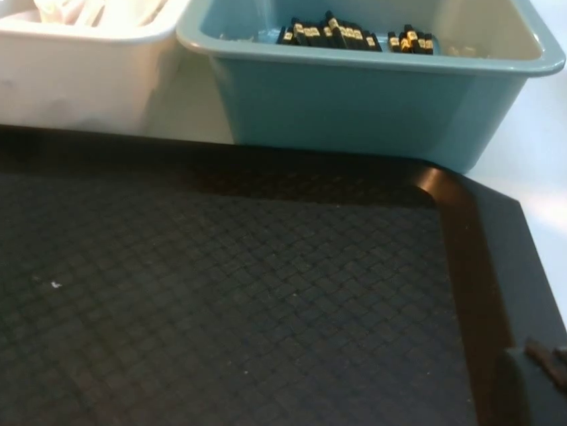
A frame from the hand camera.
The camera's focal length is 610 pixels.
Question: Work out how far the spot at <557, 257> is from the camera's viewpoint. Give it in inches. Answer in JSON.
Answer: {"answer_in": 14}

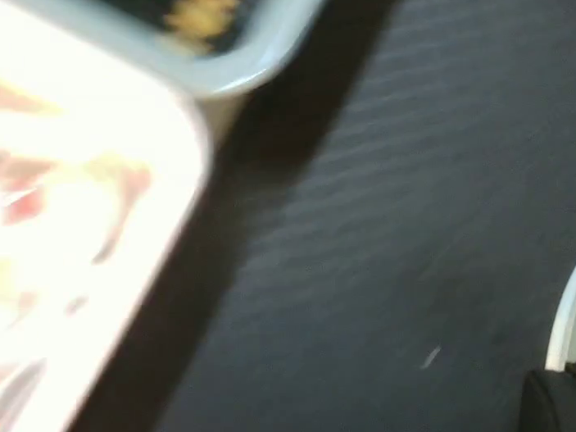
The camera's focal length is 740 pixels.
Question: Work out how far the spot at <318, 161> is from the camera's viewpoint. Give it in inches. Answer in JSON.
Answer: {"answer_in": 15}

